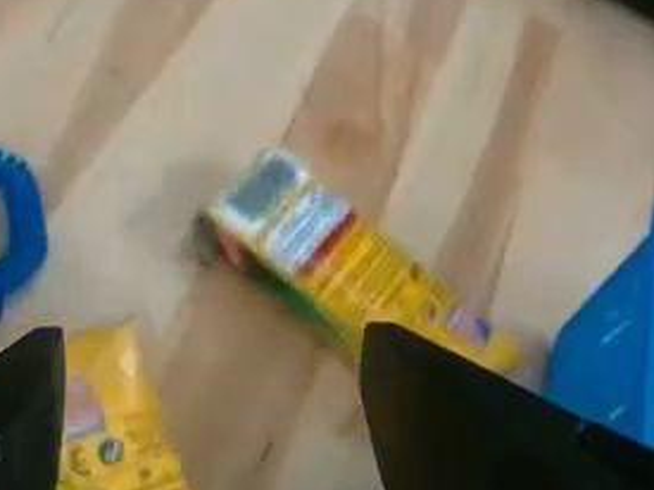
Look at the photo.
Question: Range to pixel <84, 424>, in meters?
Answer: Looking through the camera, pixel <84, 424> is about 0.158 m away.

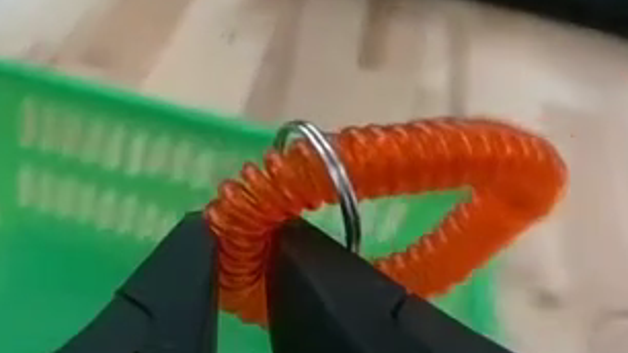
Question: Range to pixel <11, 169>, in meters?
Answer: Looking through the camera, pixel <11, 169> is about 0.196 m away.

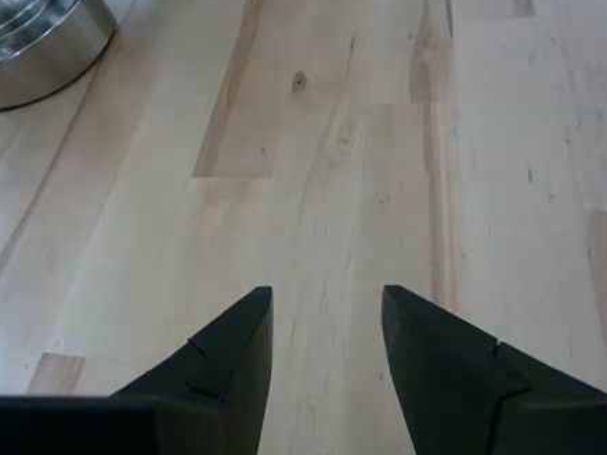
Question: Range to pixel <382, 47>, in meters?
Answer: Looking through the camera, pixel <382, 47> is about 0.256 m away.

